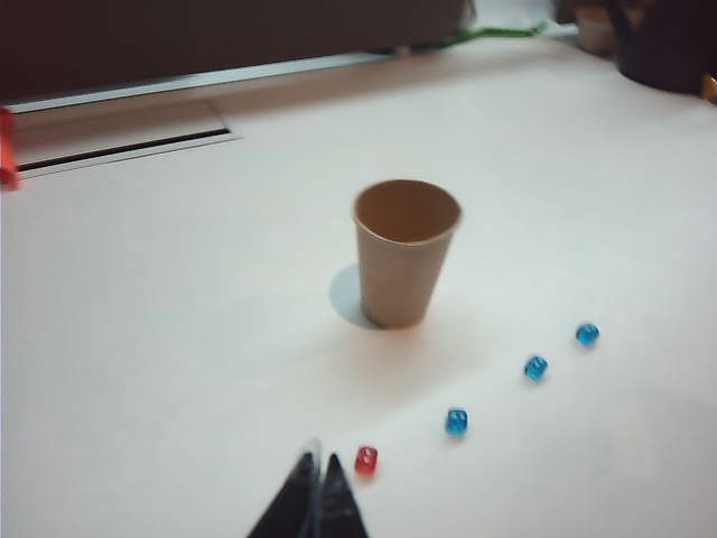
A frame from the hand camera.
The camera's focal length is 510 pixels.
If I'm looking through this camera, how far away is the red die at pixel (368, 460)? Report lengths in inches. Around 11.3 in.
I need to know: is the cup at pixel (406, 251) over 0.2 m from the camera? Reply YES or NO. YES
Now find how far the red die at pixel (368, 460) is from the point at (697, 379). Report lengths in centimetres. 24.3 cm or so.
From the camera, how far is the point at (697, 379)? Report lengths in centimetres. Close to 35.7 cm.
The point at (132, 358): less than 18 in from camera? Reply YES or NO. YES
